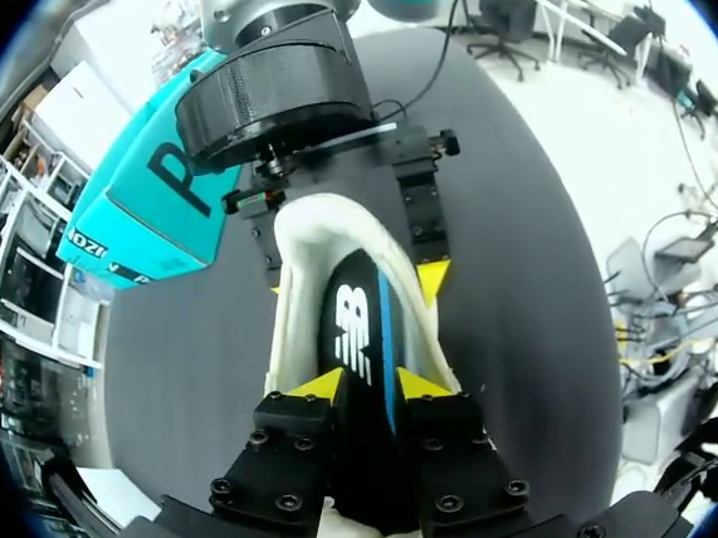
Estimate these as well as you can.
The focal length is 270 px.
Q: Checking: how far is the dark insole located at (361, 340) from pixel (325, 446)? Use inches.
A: 3.0 in.
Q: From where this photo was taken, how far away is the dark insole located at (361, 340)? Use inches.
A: 5.5 in.
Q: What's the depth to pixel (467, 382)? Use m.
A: 0.164 m.
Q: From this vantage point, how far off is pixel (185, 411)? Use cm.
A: 21.4 cm.
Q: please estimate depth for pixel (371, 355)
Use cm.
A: 13.5 cm.
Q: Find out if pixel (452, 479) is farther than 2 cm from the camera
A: Yes.
